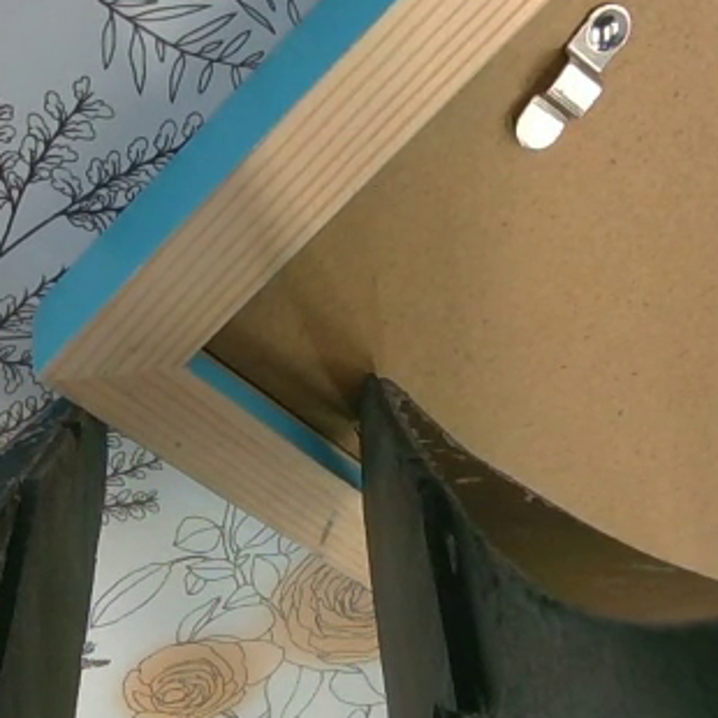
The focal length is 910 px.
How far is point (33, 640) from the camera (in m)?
0.094
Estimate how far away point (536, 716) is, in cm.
6.1
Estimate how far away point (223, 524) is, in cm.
17.1
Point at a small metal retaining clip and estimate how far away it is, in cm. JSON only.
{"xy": [603, 35], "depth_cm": 12.7}
